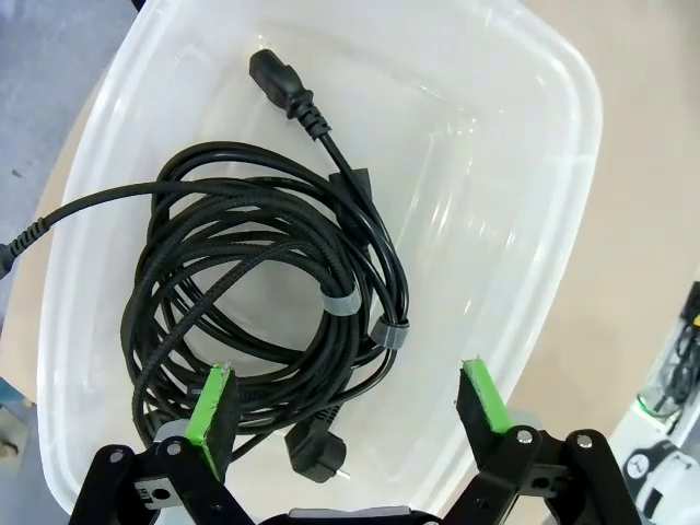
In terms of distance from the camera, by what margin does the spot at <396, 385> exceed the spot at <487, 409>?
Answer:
18.8 centimetres
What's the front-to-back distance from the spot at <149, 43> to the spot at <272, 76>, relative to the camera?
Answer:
7.0 centimetres
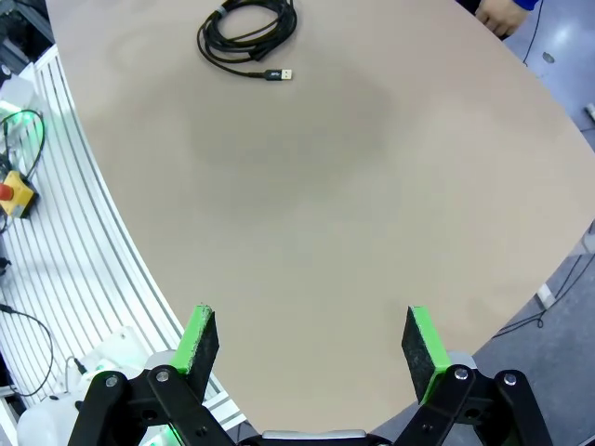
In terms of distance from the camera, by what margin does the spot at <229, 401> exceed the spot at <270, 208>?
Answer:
10.7 centimetres
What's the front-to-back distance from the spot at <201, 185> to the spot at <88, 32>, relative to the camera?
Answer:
8.0 centimetres
